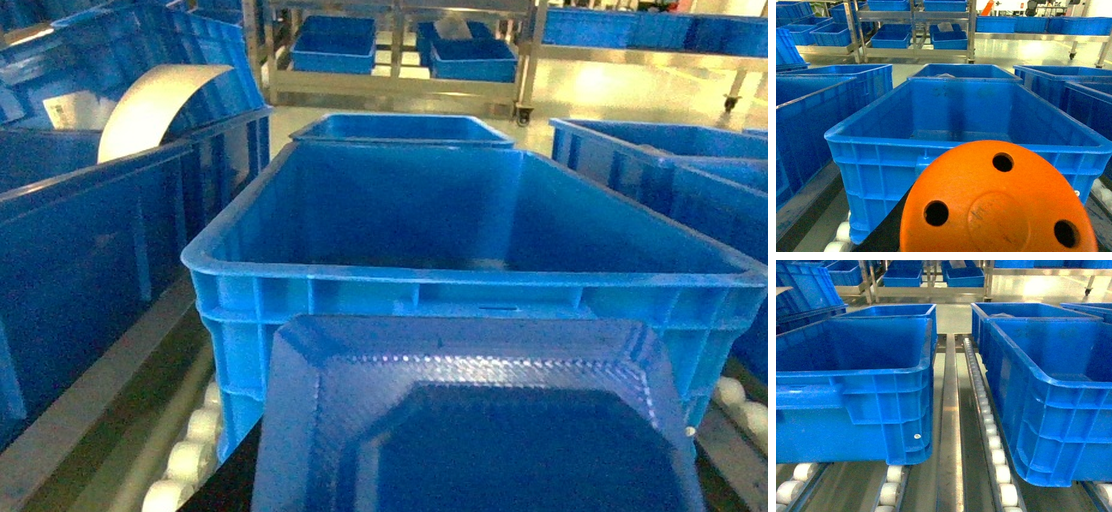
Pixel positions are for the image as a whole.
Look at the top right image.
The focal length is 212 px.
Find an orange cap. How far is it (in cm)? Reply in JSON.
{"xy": [996, 204], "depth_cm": 6.5}
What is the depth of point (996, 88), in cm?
59.2
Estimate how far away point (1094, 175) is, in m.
0.230
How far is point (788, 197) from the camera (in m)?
0.358
